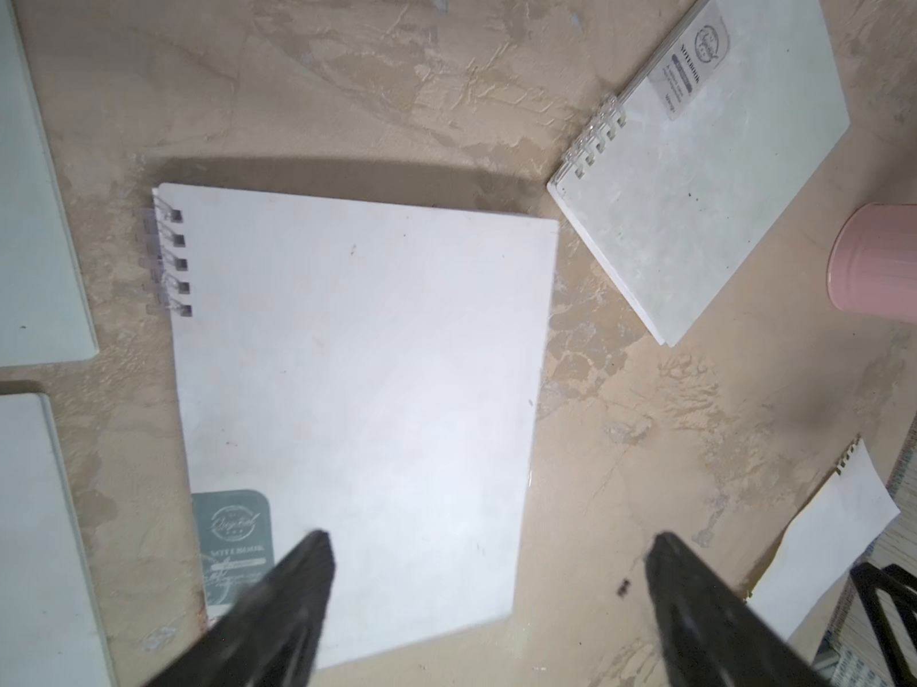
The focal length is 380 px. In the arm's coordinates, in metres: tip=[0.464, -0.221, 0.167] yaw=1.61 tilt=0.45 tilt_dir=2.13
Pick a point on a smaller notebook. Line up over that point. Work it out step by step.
Smaller notebook: pixel (701, 178)
Going straight down, the gripper lands at: (403, 369)
Gap right in the image ≈ 0.201 m
Gap up in the image ≈ 0.102 m
Image right, in the arm's axes = (cos(yaw), sin(yaw)) = (cos(1.61), sin(1.61)) = (-0.039, 0.999)
Image up, in the arm's axes = (-sin(yaw), cos(yaw)) = (-0.999, -0.039)
Move = gap right · image right + gap up · image up = 0.201 · (-0.039, 0.999) + 0.102 · (-0.999, -0.039) = (-0.110, 0.197) m
New position = tip + move = (0.464, -0.221) + (-0.110, 0.197) = (0.354, -0.024) m
Length of the move = √((-0.110)² + 0.197²) = 0.226 m
Lined up already (within 0.02 m)? 0.226 ≥ 0.02, so no
